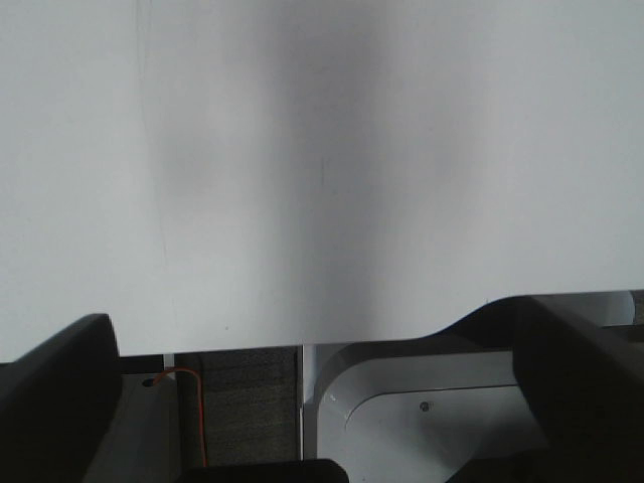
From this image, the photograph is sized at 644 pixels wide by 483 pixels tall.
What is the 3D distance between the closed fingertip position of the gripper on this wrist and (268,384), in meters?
1.110

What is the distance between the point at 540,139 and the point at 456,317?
0.110 m

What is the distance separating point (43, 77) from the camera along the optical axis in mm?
236

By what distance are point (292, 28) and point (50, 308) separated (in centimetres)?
19.0

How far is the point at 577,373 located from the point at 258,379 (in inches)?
44.60

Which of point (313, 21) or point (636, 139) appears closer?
point (313, 21)

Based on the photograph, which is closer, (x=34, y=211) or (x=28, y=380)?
(x=28, y=380)

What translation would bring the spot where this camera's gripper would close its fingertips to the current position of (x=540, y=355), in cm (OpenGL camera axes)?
(4.8, 0.2, 1.1)

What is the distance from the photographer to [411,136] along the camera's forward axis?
0.861 feet

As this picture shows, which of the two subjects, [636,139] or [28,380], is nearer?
[28,380]

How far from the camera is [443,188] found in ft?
0.889

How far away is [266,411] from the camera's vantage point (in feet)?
3.874

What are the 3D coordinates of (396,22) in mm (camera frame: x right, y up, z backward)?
(38, 98, -248)

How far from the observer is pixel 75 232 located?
10.02 inches

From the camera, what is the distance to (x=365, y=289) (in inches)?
11.00

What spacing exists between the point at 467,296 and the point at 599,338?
19.6 cm

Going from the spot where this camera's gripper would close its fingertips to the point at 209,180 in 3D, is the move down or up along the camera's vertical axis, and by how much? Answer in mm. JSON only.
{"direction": "up", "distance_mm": 52}

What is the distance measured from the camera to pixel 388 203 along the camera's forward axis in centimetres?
27.0

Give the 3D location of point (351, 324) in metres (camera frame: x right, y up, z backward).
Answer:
(0.018, -0.060, -0.283)

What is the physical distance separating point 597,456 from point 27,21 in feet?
0.876

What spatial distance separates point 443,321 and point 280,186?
4.86 inches

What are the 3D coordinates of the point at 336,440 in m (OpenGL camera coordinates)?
(0.015, -0.208, -0.471)

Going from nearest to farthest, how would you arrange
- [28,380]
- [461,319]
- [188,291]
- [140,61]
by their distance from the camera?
[28,380] < [140,61] < [188,291] < [461,319]

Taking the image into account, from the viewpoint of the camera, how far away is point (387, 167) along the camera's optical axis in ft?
0.869

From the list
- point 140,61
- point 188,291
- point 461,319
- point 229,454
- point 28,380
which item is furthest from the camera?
point 229,454

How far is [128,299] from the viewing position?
10.45 inches

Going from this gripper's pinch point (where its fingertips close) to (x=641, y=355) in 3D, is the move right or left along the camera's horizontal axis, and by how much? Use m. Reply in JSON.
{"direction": "right", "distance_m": 0.058}
